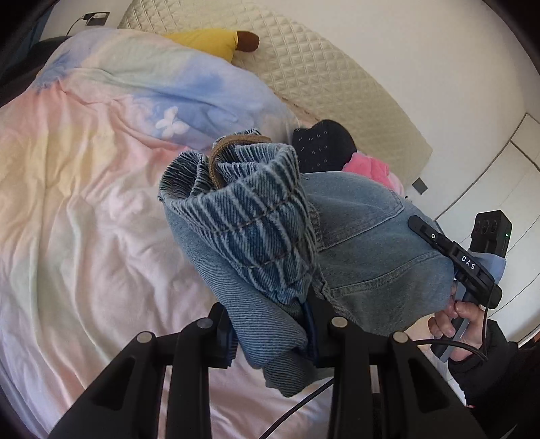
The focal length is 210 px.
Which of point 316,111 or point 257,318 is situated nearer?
point 257,318

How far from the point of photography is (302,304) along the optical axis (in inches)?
3.86

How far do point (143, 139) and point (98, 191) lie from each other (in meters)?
0.139

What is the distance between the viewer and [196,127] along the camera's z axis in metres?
0.345

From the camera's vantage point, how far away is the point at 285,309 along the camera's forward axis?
0.314ft

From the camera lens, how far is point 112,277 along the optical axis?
0.601 feet

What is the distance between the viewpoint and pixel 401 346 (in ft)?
0.199

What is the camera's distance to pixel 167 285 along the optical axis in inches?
8.40

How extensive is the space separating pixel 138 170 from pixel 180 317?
225 mm

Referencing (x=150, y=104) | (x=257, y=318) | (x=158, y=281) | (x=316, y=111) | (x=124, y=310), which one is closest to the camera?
(x=257, y=318)

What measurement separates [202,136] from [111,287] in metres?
0.311

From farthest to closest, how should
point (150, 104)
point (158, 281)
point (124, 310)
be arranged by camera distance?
point (150, 104) > point (158, 281) > point (124, 310)

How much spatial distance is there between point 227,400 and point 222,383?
0.021 meters

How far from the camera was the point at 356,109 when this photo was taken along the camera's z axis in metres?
0.776

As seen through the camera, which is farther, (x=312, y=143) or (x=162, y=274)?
(x=312, y=143)

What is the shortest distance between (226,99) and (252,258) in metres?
0.384

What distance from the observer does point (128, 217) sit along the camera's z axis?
22.8 centimetres

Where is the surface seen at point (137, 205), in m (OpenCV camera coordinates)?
(-0.182, -0.035, 0.242)

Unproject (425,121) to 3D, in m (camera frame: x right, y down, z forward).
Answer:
(0.886, -0.622, 0.799)

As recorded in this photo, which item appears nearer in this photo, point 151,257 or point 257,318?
point 257,318

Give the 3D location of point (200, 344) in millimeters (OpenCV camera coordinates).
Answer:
(-26, 44, 67)

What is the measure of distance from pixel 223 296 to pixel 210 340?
0.023 m

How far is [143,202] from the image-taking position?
0.815ft
